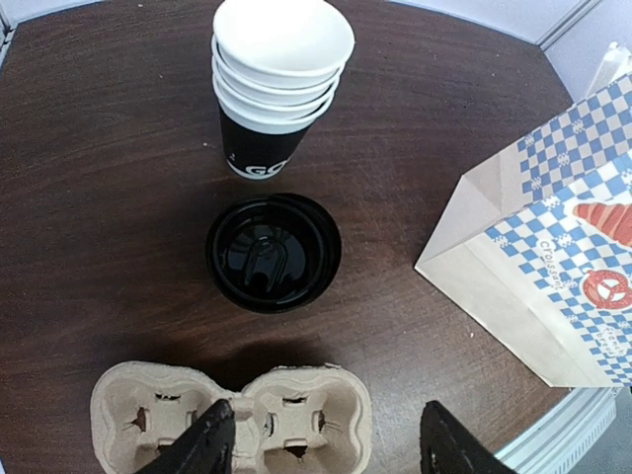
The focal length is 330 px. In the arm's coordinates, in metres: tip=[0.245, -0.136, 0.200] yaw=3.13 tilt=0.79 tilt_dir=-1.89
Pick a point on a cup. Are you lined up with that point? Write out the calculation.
Cup: at (279, 43)
Where the gripper would land if lowered vertically: (269, 379)
Error right in the picture ≈ -0.022 m (measured in the arm's xy plane; from this camera angle, the point appears right of the landing spot)
Error up in the picture ≈ 0.187 m
Picture right, in the arm's axes = (cos(yaw), sin(yaw)) = (cos(3.13), sin(3.13)) = (-1.000, 0.012)
Picture up, in the arm's axes = (-sin(yaw), cos(yaw)) = (-0.012, -1.000)
Move = error right × picture right + error up × picture up = -0.022 × (-1.000, 0.012) + 0.187 × (-0.012, -1.000) = (0.020, -0.187) m
Target = tip + move = (0.245, -0.136) + (0.020, -0.187) = (0.265, -0.323) m
Distance to move = √(0.020² + (-0.187)²) = 0.188 m
Lined up (within 0.02 m)? 0.188 ≥ 0.02, so no
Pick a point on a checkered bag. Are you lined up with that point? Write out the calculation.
Checkered bag: at (538, 271)
Where the gripper would land if lowered vertically: (269, 379)
Error right in the picture ≈ 0.199 m
Error up in the picture ≈ 0.076 m
Picture right, in the arm's axes = (cos(yaw), sin(yaw)) = (cos(3.13), sin(3.13)) = (-1.000, 0.012)
Picture up, in the arm's axes = (-sin(yaw), cos(yaw)) = (-0.012, -1.000)
Move = error right × picture right + error up × picture up = 0.199 × (-1.000, 0.012) + 0.076 × (-0.012, -1.000) = (-0.200, -0.074) m
Target = tip + move = (0.245, -0.136) + (-0.200, -0.074) = (0.045, -0.210) m
Distance to move = √((-0.200)² + (-0.074)²) = 0.213 m
Lined up (within 0.02 m)? 0.213 ≥ 0.02, so no
